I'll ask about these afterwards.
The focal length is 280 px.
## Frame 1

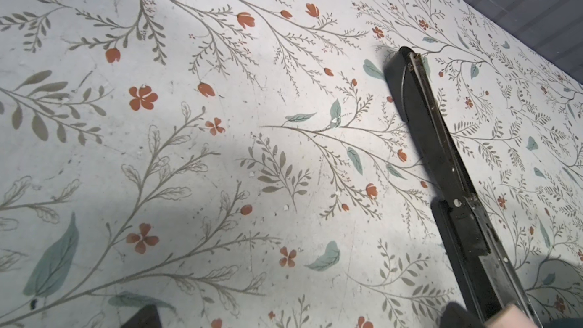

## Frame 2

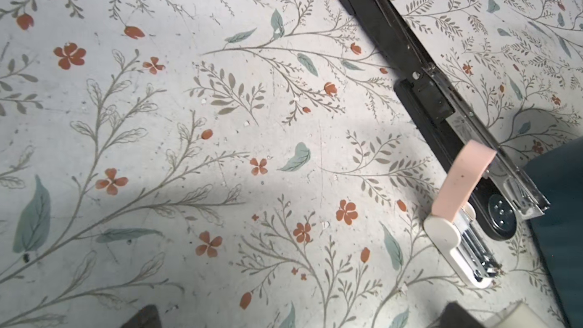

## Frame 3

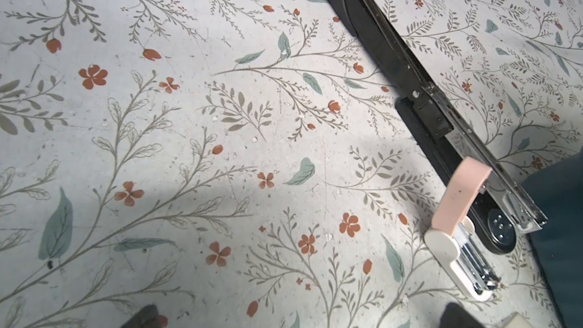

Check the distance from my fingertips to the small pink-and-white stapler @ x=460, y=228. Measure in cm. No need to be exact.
17cm
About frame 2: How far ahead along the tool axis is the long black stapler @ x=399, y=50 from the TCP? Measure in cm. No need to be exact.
20cm
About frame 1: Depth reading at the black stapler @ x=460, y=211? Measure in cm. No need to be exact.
24cm
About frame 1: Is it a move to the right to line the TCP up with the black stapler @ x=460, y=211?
Yes
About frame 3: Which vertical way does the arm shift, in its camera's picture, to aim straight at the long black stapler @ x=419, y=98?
Up
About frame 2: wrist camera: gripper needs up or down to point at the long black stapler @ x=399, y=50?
Up
